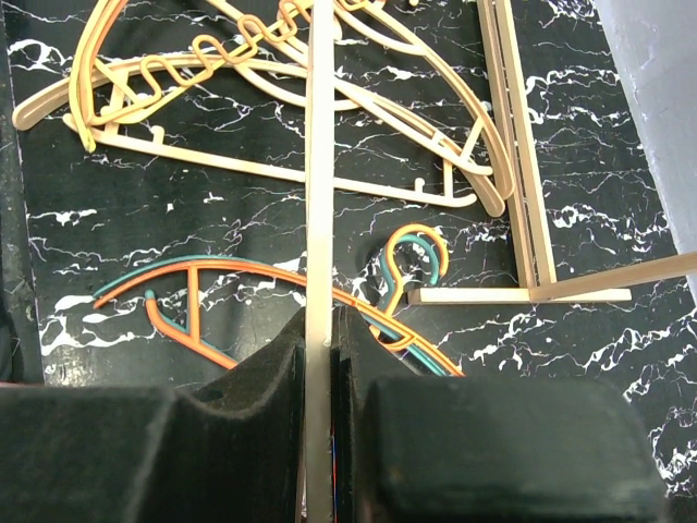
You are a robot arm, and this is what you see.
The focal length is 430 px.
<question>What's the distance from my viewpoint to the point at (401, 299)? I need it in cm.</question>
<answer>Roughly 39.9 cm</answer>
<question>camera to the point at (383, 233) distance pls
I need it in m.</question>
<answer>Roughly 0.407 m</answer>
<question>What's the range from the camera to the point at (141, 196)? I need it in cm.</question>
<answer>Roughly 33.7 cm</answer>
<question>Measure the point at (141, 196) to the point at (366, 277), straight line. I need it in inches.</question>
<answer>Roughly 7.8 in</answer>
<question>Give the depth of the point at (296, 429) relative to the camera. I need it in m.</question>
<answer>Roughly 0.098 m</answer>
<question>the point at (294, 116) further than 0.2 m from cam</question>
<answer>Yes</answer>
